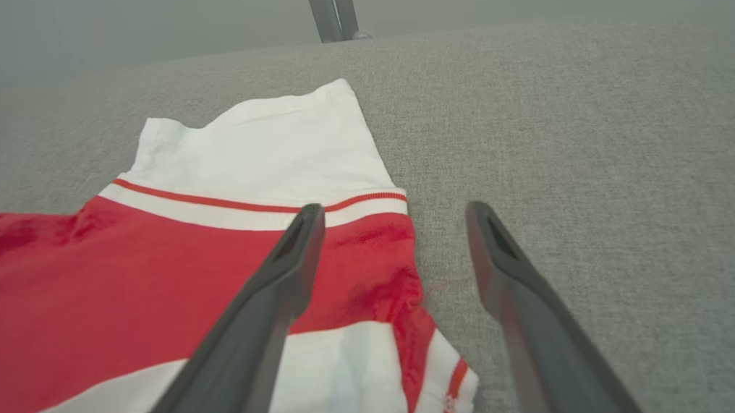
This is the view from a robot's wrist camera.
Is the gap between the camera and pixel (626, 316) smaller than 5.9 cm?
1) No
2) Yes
1
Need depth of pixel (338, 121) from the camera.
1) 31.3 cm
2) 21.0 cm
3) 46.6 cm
2
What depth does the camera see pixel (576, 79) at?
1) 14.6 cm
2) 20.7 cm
2
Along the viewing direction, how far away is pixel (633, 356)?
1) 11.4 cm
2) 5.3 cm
1
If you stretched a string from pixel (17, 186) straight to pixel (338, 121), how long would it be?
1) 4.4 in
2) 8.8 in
2
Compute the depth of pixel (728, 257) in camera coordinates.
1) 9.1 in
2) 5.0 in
2
